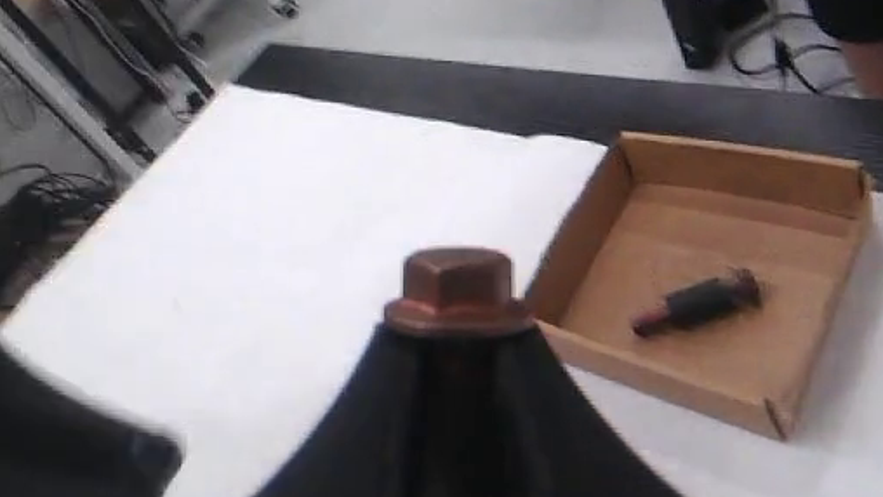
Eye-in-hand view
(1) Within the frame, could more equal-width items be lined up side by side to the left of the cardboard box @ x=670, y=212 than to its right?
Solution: yes
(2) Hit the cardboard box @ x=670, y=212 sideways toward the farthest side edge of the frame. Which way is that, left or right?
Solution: left
